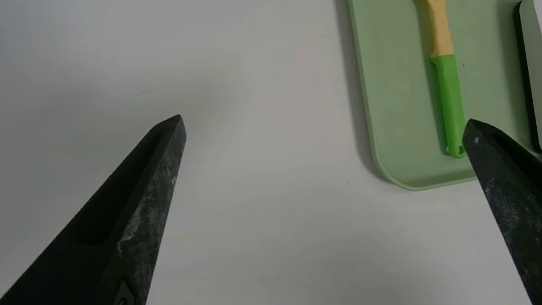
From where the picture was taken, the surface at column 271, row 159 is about 260 mm away.
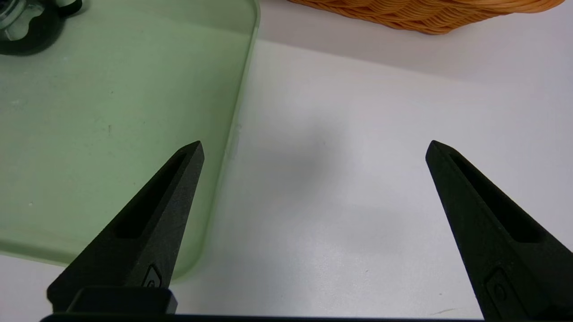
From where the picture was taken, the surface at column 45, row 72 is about 258 mm away.
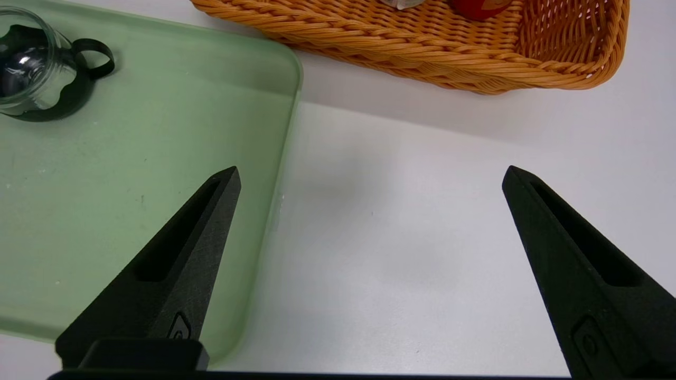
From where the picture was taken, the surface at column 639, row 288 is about 70 mm away.
